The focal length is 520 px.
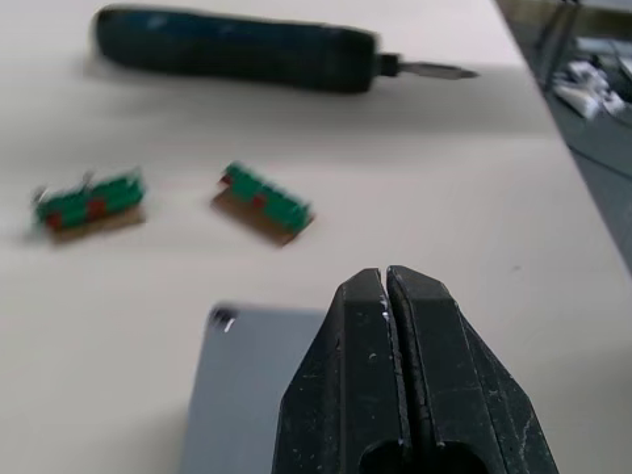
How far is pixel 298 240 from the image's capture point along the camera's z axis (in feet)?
0.85

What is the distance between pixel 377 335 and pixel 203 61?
0.969ft

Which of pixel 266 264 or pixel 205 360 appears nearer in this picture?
pixel 205 360

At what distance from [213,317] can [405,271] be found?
0.294 feet

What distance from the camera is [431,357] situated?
65mm

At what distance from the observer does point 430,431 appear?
5.8 cm

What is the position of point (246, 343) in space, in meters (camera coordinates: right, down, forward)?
(-0.021, 0.032, 0.154)

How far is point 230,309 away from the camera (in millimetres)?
161

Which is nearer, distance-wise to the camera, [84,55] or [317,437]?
[317,437]

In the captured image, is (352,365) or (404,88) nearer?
(352,365)

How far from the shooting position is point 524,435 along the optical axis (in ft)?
0.19

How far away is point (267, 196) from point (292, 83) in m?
0.11

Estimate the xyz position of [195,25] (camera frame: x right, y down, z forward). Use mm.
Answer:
(-73, -128, 316)

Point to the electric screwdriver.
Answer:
(237, 47)

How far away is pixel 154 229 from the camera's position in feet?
0.84

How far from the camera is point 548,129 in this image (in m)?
0.34

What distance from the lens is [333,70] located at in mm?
321

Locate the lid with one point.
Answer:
[231,416]
